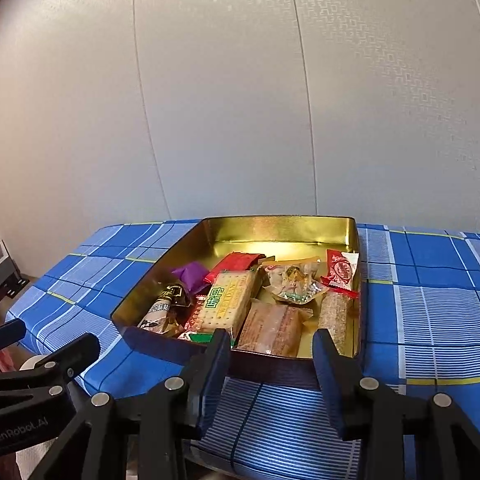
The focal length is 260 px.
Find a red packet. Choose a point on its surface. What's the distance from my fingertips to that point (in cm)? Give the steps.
Where the fingertips would meet: pixel (273, 336), depth ≈ 12.9 cm
Red packet: pixel (236, 260), depth ≈ 39.3 cm
Ahead = object depth − fingertip depth = 39.3 − 12.9 = 26.4 cm
Right of the fingertips ≈ -5.6 cm
Down from the fingertips ≈ -4.5 cm
Straight-line distance = √(ahead² + right² + down²) = √(26.4² + (-5.6)² + (-4.5)²) = 27.4 cm
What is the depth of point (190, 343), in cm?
21.9
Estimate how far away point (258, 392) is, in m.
0.224
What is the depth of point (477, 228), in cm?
43.8
